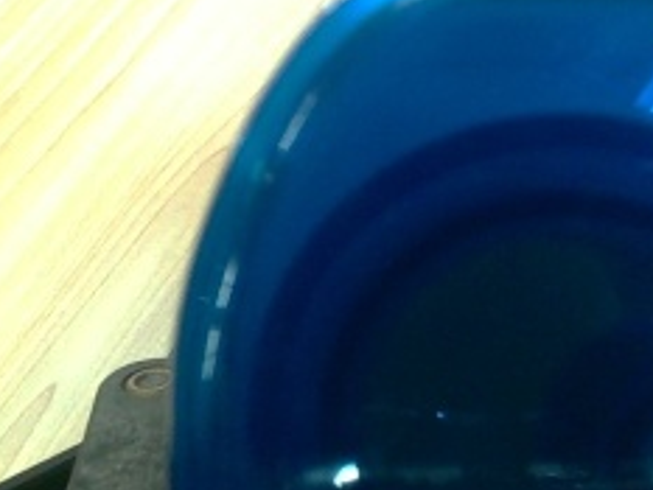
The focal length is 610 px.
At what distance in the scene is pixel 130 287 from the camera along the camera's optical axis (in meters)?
0.205

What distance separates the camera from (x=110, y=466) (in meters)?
0.060

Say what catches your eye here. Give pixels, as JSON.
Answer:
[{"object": "blue translucent cup", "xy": [578, 295]}]

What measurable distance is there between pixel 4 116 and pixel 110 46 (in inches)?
1.78

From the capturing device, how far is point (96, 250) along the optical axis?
0.208 m

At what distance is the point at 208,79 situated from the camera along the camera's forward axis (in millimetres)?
214

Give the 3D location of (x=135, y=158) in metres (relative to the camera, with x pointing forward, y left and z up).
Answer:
(0.212, 0.065, 0.030)

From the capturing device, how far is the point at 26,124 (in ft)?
0.718

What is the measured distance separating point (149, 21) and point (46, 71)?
0.041m

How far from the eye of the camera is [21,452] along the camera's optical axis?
20.0 centimetres

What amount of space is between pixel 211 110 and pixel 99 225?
0.179ft

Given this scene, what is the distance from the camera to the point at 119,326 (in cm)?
20.3

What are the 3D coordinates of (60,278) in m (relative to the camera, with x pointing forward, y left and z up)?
(0.208, 0.090, -0.011)

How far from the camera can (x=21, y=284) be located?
0.210 m

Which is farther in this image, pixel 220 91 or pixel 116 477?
pixel 220 91

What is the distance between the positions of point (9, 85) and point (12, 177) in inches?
1.35
